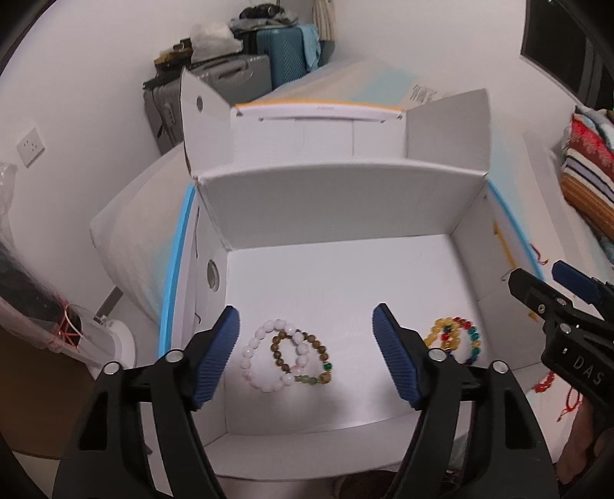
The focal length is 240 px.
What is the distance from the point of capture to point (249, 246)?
11.46 inches

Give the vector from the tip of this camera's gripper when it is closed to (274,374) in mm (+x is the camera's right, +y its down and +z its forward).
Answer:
(-31, 89, 85)

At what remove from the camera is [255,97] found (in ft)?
2.43

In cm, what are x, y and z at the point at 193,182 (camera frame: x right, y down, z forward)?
(-10.2, -6.4, 19.3)

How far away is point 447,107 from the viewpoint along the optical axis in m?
0.26

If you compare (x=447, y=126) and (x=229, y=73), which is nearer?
(x=447, y=126)

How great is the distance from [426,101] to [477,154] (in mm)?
730

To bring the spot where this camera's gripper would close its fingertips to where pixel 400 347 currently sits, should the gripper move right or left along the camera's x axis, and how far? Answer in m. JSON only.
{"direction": "right", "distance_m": 0.036}

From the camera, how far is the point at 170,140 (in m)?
0.64

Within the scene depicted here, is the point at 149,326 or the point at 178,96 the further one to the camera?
the point at 149,326

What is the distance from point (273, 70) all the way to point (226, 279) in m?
0.90

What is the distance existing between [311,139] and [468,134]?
0.27 meters

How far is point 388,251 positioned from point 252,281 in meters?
0.18

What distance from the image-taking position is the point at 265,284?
271mm

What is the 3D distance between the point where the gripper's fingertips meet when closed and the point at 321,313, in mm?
127

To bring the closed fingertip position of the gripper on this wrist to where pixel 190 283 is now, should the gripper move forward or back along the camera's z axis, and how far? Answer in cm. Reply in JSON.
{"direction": "forward", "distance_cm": 3.7}

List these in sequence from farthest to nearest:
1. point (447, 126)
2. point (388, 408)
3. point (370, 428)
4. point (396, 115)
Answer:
point (396, 115)
point (447, 126)
point (388, 408)
point (370, 428)

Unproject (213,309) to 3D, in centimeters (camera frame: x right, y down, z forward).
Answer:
(-9.3, 5.8, 22.2)

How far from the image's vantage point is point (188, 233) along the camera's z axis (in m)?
0.17

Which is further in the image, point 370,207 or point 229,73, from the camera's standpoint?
point 229,73

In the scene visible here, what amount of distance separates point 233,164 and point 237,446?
1.372 feet

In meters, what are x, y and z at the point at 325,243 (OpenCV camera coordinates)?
(0.025, -0.011, 0.302)

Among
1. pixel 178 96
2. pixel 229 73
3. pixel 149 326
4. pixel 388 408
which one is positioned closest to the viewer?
pixel 388 408

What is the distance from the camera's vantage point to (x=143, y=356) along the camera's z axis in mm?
678

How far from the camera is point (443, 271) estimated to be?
0.28 m

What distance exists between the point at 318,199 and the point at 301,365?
170 millimetres

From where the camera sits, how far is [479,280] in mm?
250
